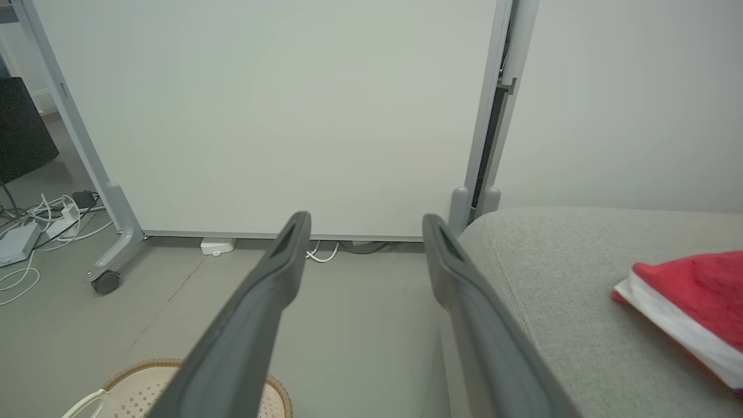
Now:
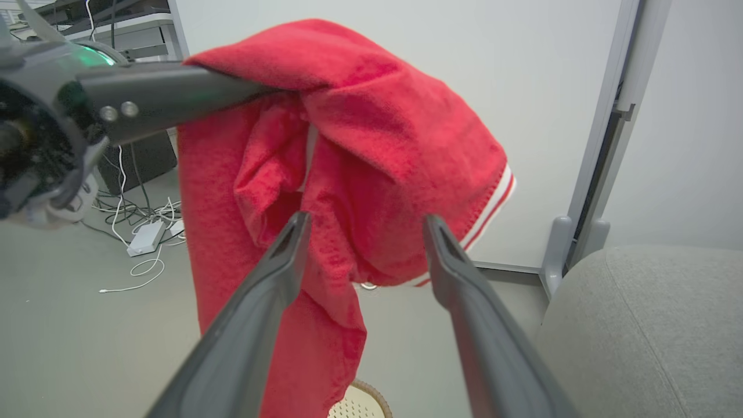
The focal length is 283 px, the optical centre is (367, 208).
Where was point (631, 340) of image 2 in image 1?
[500, 295]
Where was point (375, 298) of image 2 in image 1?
hidden
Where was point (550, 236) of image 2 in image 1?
[451, 206]
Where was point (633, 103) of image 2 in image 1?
[514, 77]
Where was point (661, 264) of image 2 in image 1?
[530, 223]
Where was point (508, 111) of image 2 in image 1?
[405, 85]
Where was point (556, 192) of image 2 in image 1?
[454, 164]
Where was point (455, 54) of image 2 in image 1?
[348, 24]
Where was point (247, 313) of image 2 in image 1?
on the gripper
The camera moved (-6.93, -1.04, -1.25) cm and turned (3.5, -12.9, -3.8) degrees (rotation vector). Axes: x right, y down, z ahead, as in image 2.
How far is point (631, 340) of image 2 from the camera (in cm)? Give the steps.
Same point in image 1: (500, 295)
Lens distortion: too large to triangulate
Depth by eye ≈ 28.4 cm
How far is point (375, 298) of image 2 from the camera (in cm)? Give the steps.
Same point in image 1: hidden, so can't triangulate
Depth by eye ≈ 78.8 cm
